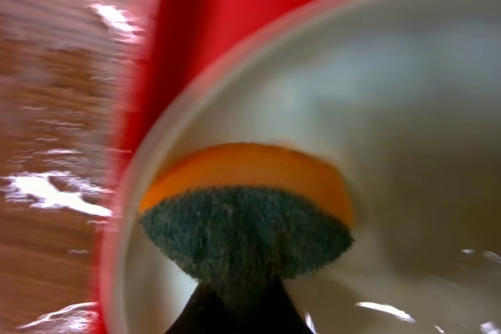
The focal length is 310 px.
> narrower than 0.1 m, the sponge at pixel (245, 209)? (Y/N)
Y
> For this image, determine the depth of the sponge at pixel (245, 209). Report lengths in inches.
about 3.4 in
